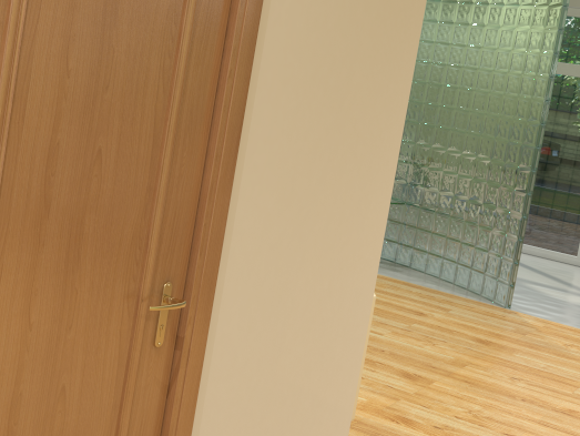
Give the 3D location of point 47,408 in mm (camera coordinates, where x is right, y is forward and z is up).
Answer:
(-496, 2029, -388)

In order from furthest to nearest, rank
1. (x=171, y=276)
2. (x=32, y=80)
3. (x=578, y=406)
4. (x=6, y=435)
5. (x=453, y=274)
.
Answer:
(x=453, y=274) > (x=578, y=406) > (x=171, y=276) > (x=6, y=435) > (x=32, y=80)

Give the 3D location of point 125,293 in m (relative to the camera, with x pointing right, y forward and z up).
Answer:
(-0.36, 2.17, -0.17)

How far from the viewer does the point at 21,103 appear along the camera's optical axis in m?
1.77

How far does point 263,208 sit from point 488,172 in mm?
6560

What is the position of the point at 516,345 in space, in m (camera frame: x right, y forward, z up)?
(1.64, 7.23, -0.92)

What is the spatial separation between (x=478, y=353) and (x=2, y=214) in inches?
213

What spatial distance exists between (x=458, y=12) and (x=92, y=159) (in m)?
7.78

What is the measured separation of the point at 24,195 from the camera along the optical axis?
183 cm

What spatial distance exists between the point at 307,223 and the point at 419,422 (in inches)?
104

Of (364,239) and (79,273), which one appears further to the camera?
(364,239)

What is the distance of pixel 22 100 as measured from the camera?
1771 millimetres

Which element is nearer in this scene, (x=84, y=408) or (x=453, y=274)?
(x=84, y=408)

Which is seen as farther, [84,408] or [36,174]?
[84,408]

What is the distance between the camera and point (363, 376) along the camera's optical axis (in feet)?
19.1

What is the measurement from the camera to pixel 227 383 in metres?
2.64

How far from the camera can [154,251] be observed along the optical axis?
87.2 inches

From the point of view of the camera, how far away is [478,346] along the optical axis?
700 cm

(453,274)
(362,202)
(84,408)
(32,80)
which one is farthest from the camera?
(453,274)

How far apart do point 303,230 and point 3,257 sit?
1149 millimetres

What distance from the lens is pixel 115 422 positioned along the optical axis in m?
2.25

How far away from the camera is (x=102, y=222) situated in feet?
6.72

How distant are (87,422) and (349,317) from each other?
1.26 m
